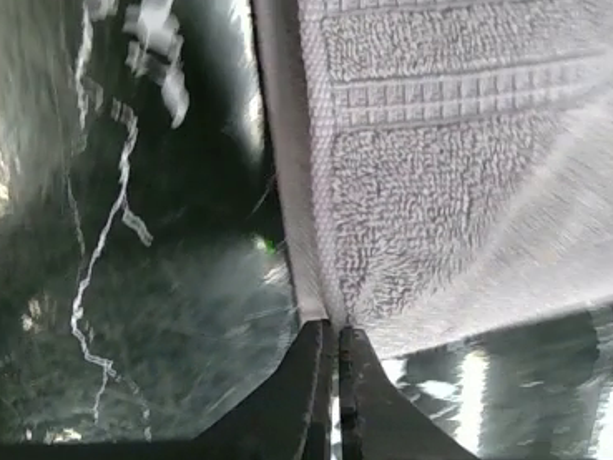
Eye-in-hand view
From the viewpoint of this photo, pixel (281, 327) is 18.4 centimeters away.
The range from the camera to pixel (50, 273) is 16.2 centimeters.
As for pixel (123, 425) and pixel (354, 44), the farther away is pixel (123, 425).
The depth of pixel (181, 120) is 15.4 centimeters.
